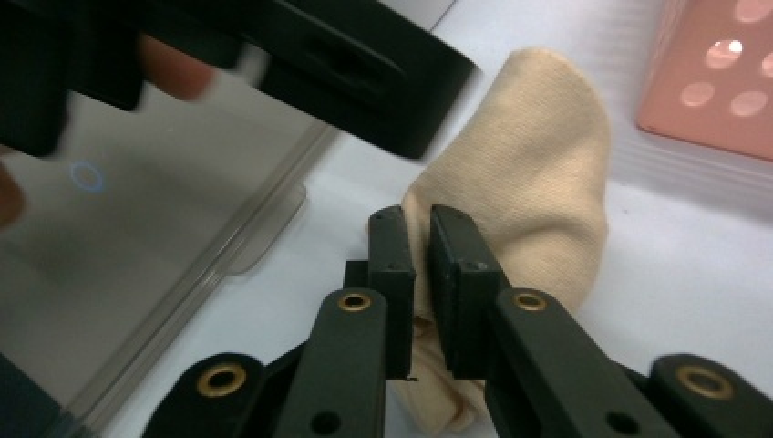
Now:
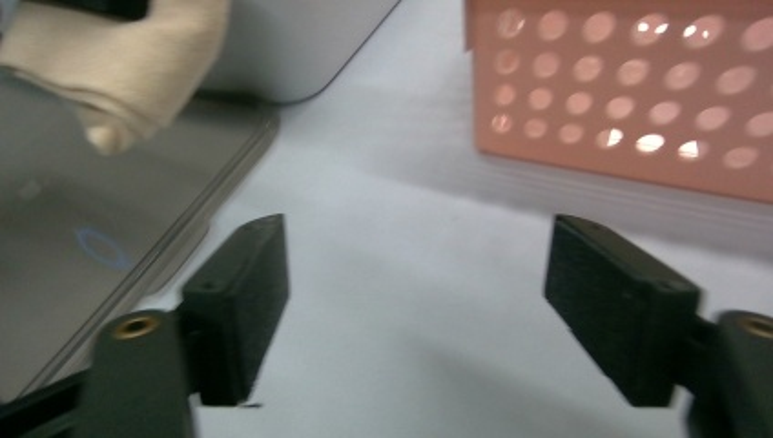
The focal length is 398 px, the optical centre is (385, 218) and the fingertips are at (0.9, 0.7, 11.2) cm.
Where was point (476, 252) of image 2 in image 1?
[666, 257]
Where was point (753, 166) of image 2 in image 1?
out of view
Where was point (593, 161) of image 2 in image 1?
out of view
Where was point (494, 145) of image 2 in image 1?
[670, 122]
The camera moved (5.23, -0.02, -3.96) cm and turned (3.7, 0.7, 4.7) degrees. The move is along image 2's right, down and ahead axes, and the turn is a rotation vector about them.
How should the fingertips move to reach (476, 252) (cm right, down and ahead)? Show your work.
Same point in image 1: (666, 257)
Lens distortion: small
Without the rotation = (666, 257) rotated by (-3.7, -0.7, -4.7) degrees = (664, 260)
Parallax in x = 664 - 476 = 188 px
Pixels from centre = 664 - 385 = 279 px
Depth = (focal length × move right - pixels from centre × move ahead) / parallax = (398 × 5.23 - 279 × (-3.96)) / 188 = (2081.54 - (-1104.84)) / 188 = 3186.38 / 188 = 16.9 cm
Right of the camera = (x - centre x) × depth / focal length = (476 - 385) × 16.9 / 398 = 3.9 cm
Down from the camera = (y - centre y) × depth / focal length = (252 - 218) × 16.9 / 398 = 1.4 cm
Offset = (right, down, depth) - fingertips = (3.9, 1.4, 16.9) - (0.9, 0.7, 11.2) = (3.0, 0.7, 5.7) cm
Between the fingers? no
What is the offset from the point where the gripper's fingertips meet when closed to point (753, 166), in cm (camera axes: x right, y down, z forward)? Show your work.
Same point in image 1: out of view, so can't triangulate
Estimated depth ≈ 15.1 cm
Right of the camera = (x - centre x) × depth / focal length = (753 - 385) × 15.1 / 398 = 14.0 cm
Down from the camera = (y - centre y) × depth / focal length = (166 - 218) × 15.1 / 398 = -2.0 cm
Offset = (right, down, depth) - fingertips = (14.0, -2.0, 15.1) - (0.9, 0.7, 11.2) = (13.1, -2.7, 3.9) cm
Between the fingers? no
